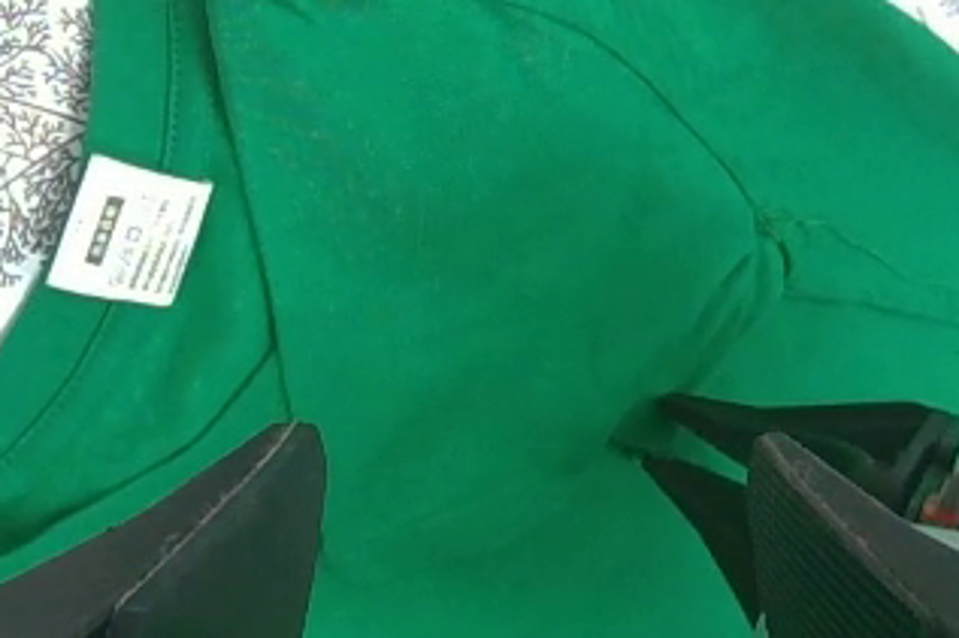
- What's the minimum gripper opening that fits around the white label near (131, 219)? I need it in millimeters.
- 27 mm.
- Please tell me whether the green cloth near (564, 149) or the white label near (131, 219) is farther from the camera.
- The green cloth.
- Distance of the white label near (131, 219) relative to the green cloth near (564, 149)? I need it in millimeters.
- 108 mm.
